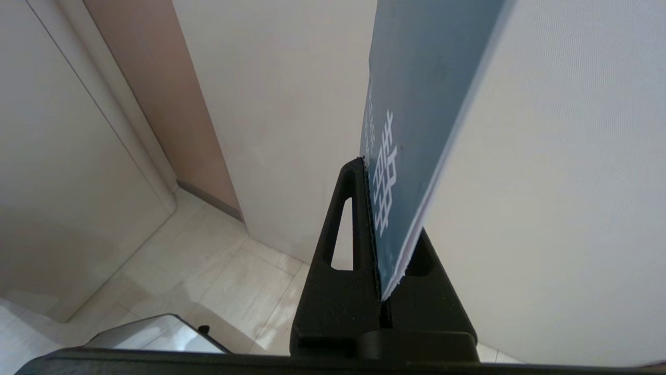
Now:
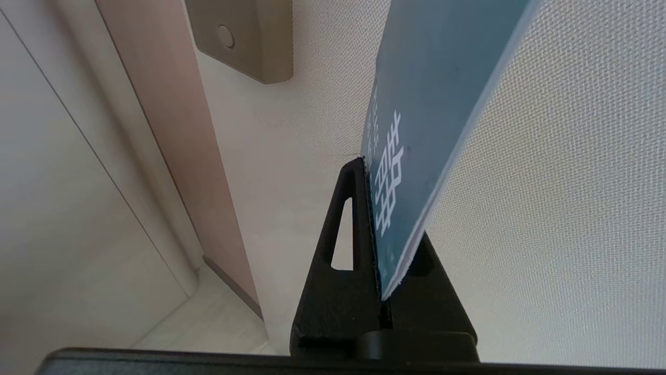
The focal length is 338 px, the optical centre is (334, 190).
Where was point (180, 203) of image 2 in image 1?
[147, 124]
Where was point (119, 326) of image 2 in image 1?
[114, 237]
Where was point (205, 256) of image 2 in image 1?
[178, 180]
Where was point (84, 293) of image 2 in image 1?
[79, 198]
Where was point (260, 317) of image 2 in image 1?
[239, 220]
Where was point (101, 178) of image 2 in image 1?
[76, 85]
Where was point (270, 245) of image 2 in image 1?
[225, 86]
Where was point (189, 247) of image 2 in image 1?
[162, 168]
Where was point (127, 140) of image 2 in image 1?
[91, 53]
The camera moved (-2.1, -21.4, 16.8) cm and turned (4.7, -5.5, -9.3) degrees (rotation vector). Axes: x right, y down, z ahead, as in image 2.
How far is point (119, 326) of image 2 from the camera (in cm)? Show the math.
In image 1: (114, 237)
Lens distortion: small
Corrected for the turn = (114, 237) rotated by (-4.7, 5.5, 9.3) degrees = (149, 230)
Parallax in y = 230 - 326 = -96 px
Pixels from centre = 230 - 190 = 40 px
Depth = (focal length * move down - pixels from centre * move ahead) / parallax = (338 * (-21.4) - 40 * 16.8) / (-96) = (-7233.2 - 672) / (-96) = -7905.2 / (-96) = 82.3 cm
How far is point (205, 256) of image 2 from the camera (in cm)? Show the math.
In image 1: (178, 180)
Lens distortion: small
Corrected for the turn = (178, 180) rotated by (-4.7, 5.5, 9.3) degrees = (217, 186)
Parallax in y = 186 - 256 = -70 px
Pixels from centre = 186 - 190 = -4 px
Depth = (focal length * move down - pixels from centre * move ahead) / parallax = (338 * (-21.4) - (-4) * 16.8) / (-70) = (-7233.2 - (-67.2)) / (-70) = -7166 / (-70) = 102.4 cm
